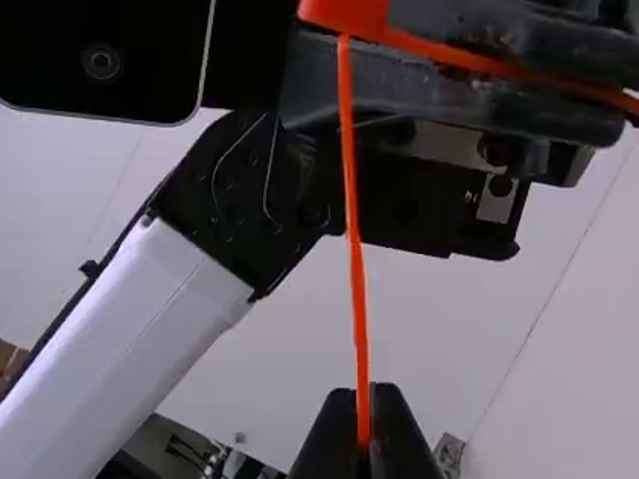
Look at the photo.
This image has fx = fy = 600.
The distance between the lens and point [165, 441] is 222.8 cm.
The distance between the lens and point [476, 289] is 83.4 cm.
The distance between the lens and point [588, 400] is 65.2 cm.
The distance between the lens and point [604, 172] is 80.5 cm.
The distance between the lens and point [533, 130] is 5.7 cm.
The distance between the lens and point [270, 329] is 84.3 cm.
